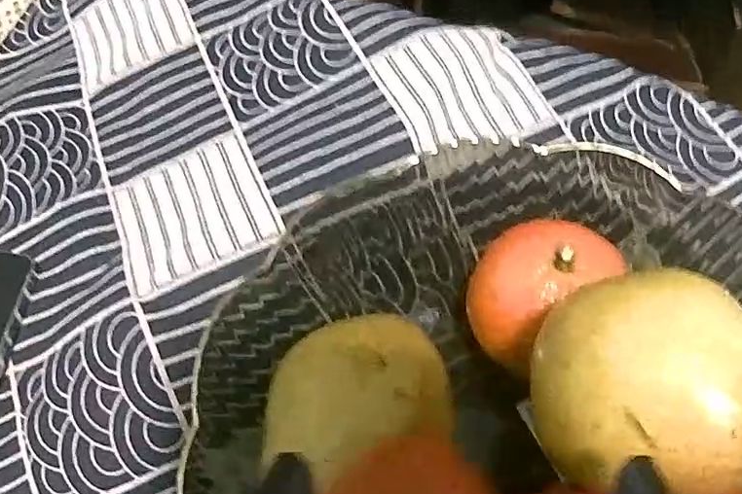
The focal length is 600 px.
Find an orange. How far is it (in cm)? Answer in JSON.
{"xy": [542, 261], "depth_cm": 20.6}
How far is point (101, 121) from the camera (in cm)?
26.8
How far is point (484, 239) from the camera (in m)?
0.263
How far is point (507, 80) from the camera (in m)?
0.287
